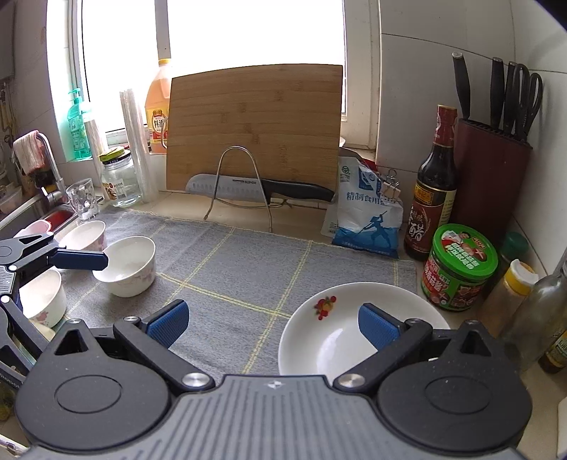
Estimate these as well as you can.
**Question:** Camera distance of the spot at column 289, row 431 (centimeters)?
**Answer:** 4 cm.

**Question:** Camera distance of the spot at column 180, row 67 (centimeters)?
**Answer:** 54 cm.

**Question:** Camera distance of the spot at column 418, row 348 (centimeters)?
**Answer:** 7 cm.

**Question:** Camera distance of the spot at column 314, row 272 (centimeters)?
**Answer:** 37 cm.

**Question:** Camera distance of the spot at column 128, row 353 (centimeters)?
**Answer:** 7 cm.

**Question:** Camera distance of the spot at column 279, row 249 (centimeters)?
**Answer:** 42 cm.

